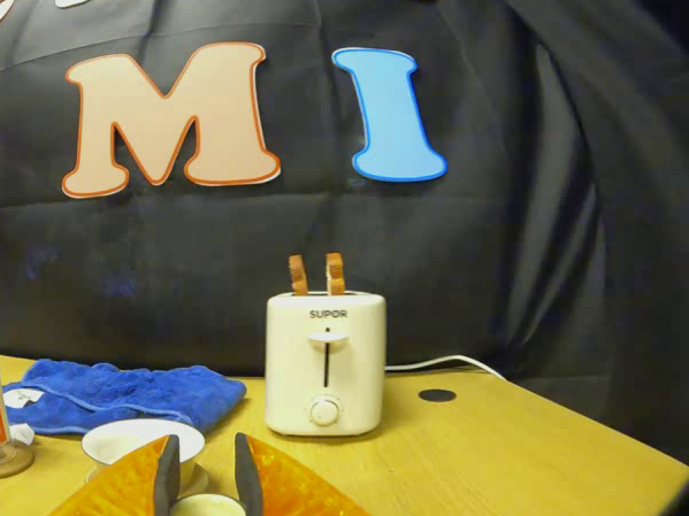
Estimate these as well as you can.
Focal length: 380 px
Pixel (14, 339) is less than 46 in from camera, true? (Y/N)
Y
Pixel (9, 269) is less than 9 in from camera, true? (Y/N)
N
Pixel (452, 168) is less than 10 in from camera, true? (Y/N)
N
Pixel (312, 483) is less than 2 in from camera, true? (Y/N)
N
